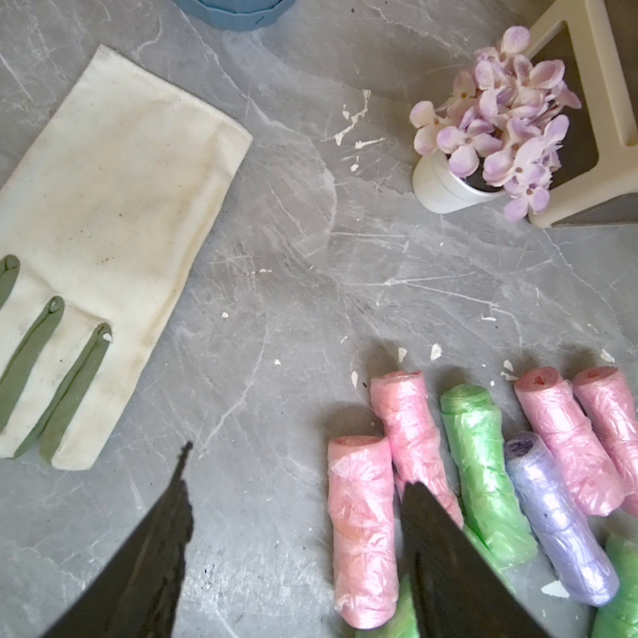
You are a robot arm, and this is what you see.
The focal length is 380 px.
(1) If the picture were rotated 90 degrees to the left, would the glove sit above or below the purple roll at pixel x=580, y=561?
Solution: below
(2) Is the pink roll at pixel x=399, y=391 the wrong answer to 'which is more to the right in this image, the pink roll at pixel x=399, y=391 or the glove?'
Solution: no
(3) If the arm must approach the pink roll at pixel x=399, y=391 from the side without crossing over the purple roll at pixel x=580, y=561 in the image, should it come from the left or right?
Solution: left
